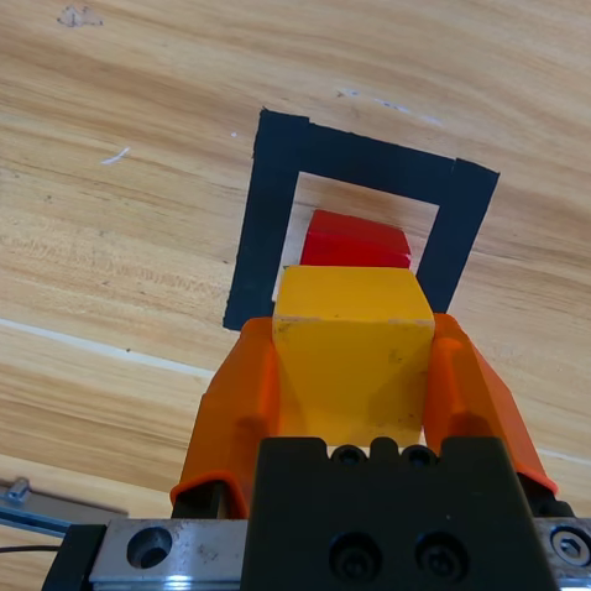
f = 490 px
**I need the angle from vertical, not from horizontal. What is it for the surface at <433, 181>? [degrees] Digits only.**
90

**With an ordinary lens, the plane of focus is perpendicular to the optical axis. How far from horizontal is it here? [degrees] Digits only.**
24

